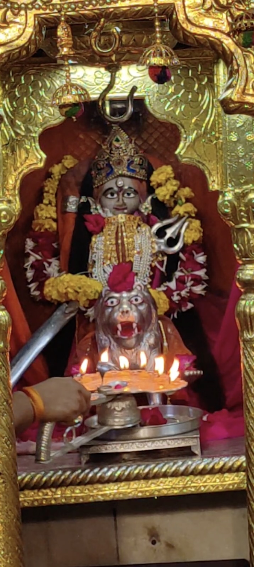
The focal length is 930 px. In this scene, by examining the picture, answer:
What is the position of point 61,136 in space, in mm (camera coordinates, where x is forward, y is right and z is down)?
(2889, -205, -456)

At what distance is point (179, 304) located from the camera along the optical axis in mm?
2904

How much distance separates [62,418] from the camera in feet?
7.98

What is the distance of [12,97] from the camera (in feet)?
8.34

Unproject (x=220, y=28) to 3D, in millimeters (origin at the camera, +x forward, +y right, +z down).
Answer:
(2086, 209, -574)

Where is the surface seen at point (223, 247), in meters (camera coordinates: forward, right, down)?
(2.90, 0.30, -0.11)

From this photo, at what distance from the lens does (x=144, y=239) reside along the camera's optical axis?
9.46 feet

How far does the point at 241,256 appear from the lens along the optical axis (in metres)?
2.21

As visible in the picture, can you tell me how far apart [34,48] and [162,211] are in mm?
906

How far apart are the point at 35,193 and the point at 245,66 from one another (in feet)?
3.34

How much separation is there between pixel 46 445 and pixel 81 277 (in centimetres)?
61

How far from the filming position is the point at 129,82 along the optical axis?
2.66 m

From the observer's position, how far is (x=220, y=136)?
242cm

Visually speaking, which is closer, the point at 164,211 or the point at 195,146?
the point at 195,146

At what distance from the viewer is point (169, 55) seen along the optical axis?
2.07 meters

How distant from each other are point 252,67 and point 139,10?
0.95 ft

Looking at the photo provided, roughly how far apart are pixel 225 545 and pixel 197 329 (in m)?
0.66

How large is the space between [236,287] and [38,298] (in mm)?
617

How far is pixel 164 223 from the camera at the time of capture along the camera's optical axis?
2.90 meters
